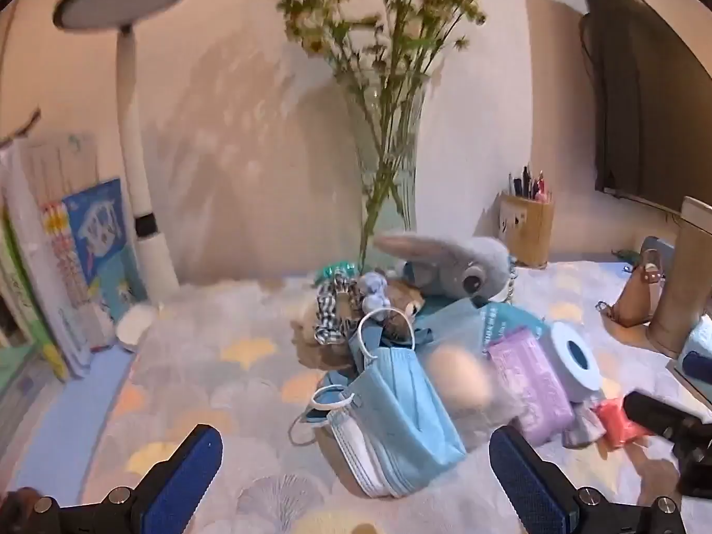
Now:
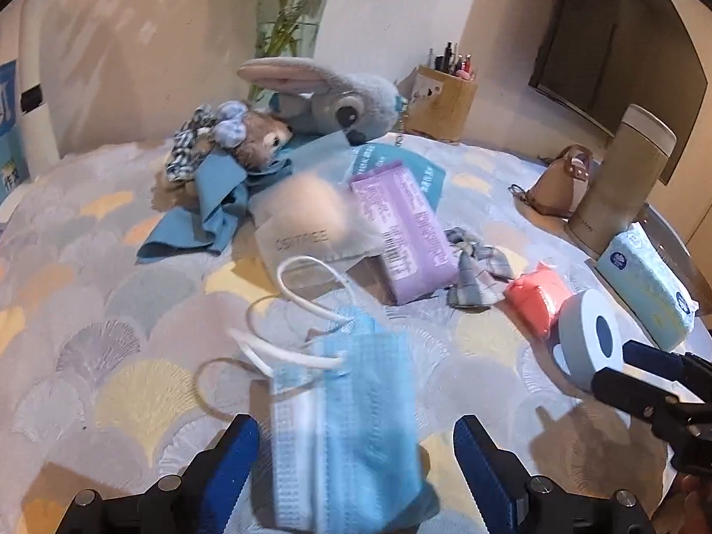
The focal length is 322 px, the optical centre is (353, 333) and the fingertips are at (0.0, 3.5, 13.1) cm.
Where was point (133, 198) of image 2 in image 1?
[275, 348]
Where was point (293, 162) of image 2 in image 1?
[432, 330]
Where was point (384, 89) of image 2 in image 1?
[499, 255]
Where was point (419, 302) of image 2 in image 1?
[543, 446]
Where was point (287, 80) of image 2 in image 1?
[420, 254]
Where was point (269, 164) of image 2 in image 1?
[412, 333]
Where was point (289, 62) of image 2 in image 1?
[420, 238]
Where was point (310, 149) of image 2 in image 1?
[445, 316]
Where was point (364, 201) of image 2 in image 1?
[501, 367]
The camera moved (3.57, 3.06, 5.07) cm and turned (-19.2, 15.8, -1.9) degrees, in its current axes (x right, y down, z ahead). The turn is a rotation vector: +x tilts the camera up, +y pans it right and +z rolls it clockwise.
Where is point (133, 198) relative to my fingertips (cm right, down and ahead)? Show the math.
Same point in image 1: (275, 348)
Lens distortion: too large to triangulate
Estimated depth ≈ 20.7 cm
Right of the camera ≈ -18.6 cm
Down from the camera ≈ -11.4 cm
From the fingertips = (right, down, depth) - fingertips = (-18.6, -11.4, 20.7) - (0.0, 3.5, 13.1) = (-18.6, -14.9, 7.6) cm
Would the fingertips close on that exact spot? no
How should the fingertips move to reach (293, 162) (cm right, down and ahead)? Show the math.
Same point in image 1: (432, 330)
Lens distortion: too large to triangulate
Estimated depth ≈ 19.3 cm
Right of the camera ≈ -4.0 cm
Down from the camera ≈ -11.6 cm
From the fingertips = (right, down, depth) - fingertips = (-4.0, -11.6, 19.3) - (0.0, 3.5, 13.1) = (-4.0, -15.1, 6.2) cm
Would the fingertips close on that exact spot? no
